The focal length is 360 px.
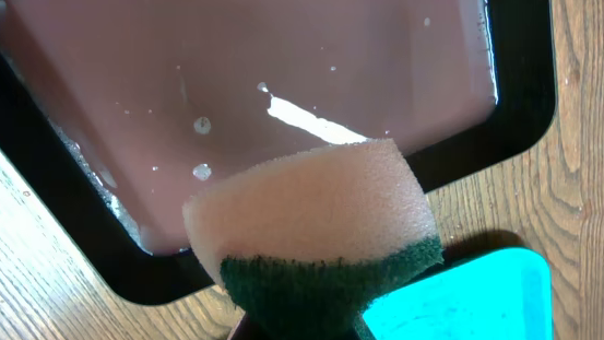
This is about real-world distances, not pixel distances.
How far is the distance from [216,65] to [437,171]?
0.469 feet

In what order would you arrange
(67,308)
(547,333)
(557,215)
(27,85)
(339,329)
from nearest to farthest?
(339,329)
(27,85)
(67,308)
(557,215)
(547,333)

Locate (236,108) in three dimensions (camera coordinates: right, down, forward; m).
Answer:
(-0.038, -0.035, 0.205)

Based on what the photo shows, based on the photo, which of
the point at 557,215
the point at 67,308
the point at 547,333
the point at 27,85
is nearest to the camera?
the point at 27,85

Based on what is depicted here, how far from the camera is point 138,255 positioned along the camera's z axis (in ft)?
0.73

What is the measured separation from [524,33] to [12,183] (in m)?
0.30

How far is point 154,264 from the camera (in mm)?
226

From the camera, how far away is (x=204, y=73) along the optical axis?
0.19m

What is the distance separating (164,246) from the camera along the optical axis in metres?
0.23

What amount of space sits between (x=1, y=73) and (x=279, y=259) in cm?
18.7

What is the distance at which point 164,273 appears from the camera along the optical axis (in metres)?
0.22

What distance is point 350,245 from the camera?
0.07m

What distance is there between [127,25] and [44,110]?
0.211 ft

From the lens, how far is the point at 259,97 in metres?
0.20

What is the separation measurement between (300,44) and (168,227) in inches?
5.49

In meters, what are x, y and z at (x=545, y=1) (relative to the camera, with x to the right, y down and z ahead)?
(0.121, -0.083, 0.176)

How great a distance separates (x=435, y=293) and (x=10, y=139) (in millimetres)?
300

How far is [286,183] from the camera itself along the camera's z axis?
2.88 inches

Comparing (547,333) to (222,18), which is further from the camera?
(547,333)

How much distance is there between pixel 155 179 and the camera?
212mm

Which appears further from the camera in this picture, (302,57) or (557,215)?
(557,215)

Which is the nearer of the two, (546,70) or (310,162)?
(310,162)

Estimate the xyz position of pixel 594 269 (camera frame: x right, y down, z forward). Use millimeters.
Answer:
(263, 89, 322)
